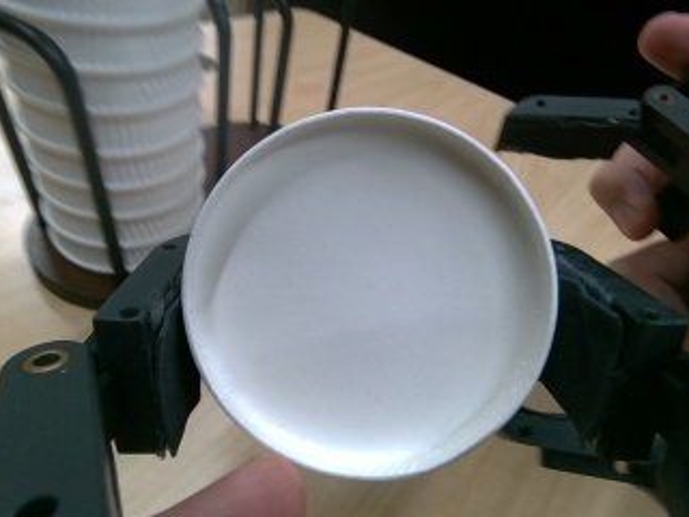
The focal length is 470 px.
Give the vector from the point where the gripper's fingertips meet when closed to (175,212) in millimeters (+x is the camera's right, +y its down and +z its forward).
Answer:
(-83, -30, 105)

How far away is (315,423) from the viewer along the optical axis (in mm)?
82

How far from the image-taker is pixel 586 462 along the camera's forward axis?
127 mm

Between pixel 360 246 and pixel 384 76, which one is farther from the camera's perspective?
pixel 384 76

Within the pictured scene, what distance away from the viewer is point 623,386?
0.253 feet

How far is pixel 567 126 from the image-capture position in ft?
0.519

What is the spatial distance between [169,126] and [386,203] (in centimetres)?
13.6

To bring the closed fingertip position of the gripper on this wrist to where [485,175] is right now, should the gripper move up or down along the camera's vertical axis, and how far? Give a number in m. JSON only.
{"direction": "up", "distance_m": 0.022}

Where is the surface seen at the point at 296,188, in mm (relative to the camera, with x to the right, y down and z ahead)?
(-9, -13, 86)

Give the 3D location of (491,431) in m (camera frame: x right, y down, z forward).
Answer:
(0.024, 0.028, 0.077)

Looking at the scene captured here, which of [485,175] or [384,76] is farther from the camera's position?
[384,76]

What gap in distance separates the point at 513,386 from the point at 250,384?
46 mm

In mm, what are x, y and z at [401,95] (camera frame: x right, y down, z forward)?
(57, -165, 479)

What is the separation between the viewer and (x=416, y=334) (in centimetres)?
8.5

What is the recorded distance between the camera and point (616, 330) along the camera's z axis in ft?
0.250

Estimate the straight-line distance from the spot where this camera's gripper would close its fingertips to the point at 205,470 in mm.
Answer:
111

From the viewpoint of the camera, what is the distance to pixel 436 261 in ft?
0.284

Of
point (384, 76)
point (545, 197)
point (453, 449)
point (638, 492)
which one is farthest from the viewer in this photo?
point (384, 76)

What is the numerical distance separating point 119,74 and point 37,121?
0.043m

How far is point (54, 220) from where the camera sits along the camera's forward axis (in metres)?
0.210

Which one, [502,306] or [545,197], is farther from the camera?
[545,197]

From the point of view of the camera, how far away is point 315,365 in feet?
0.277

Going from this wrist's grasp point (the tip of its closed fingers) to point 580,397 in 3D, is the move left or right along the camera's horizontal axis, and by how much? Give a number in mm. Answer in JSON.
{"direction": "right", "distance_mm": 40}

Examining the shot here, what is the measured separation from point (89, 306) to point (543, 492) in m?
0.218

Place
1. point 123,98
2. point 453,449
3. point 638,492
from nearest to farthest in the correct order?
point 453,449 < point 123,98 < point 638,492
